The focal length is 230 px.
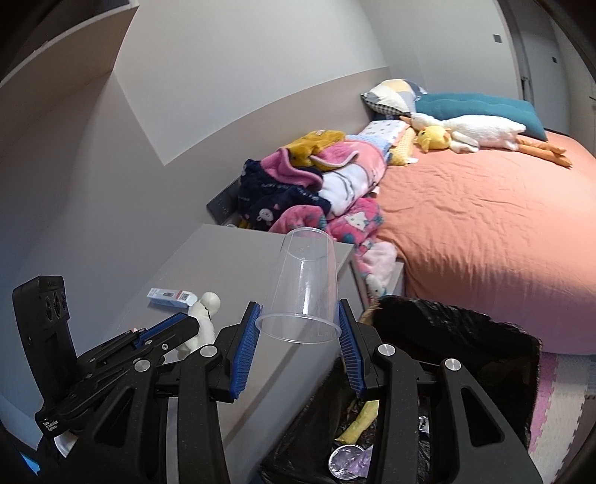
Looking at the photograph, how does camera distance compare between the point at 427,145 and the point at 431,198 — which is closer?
the point at 431,198

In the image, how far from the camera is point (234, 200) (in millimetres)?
726

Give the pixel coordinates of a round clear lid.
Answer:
[343, 459]

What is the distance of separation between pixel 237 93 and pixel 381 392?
0.869 m

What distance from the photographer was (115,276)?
0.462m

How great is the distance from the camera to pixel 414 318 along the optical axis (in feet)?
1.102

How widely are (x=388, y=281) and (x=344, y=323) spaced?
1.909 ft

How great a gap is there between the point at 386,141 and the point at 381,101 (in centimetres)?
53.6

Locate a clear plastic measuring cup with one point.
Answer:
[304,288]

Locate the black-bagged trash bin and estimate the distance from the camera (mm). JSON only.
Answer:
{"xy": [466, 336], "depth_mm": 272}

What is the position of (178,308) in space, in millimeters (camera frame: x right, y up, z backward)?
(-241, -115, -404)

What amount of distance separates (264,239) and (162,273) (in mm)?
318

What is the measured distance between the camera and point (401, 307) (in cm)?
34.5

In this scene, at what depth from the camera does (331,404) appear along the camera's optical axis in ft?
1.029

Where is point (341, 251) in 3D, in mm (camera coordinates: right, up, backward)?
(67, -1, -354)

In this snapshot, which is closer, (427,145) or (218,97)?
(218,97)

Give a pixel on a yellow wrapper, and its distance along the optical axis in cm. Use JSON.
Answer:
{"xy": [359, 423], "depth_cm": 36.0}

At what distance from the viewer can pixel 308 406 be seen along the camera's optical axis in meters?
0.278

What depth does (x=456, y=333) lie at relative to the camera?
28.5 centimetres

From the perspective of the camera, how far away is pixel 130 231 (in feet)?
1.593

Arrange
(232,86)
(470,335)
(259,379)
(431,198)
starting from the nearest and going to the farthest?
(259,379)
(470,335)
(232,86)
(431,198)
